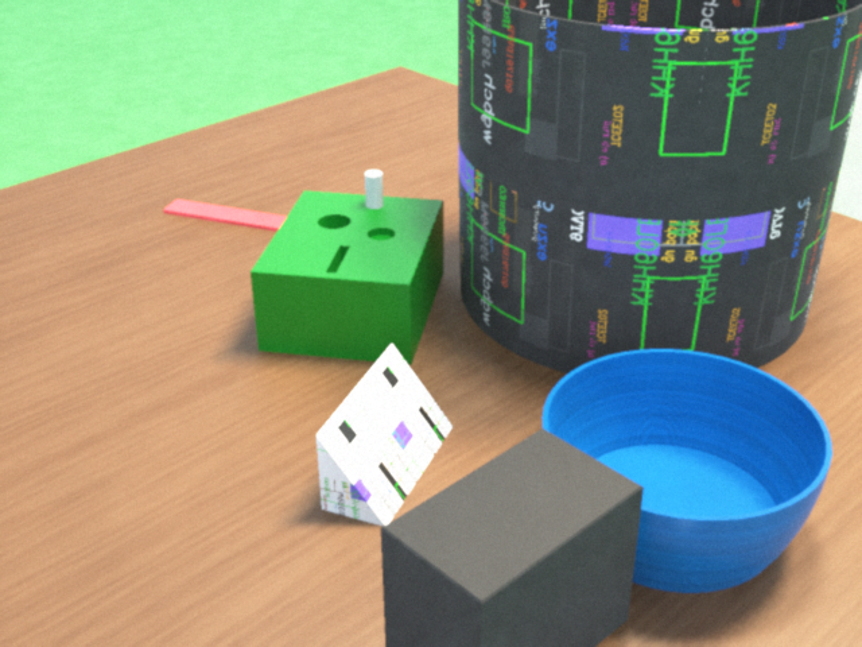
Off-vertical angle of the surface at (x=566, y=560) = 0°
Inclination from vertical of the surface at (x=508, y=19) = 0°
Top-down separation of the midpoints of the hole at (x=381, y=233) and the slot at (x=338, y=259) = 4.3 centimetres
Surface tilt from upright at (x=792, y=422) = 8°
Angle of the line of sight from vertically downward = 59°
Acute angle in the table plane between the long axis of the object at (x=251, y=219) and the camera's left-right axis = 20°
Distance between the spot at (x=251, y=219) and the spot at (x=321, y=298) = 20.9 centimetres
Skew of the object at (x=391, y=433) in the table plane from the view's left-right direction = 68°
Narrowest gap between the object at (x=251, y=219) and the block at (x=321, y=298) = 5.1 centimetres
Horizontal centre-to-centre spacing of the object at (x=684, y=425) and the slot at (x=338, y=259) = 25.0 centimetres
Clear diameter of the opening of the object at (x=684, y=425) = 13.1 centimetres
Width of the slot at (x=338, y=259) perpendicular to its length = 0.7 centimetres
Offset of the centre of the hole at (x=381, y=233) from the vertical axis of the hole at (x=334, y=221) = 3.7 centimetres
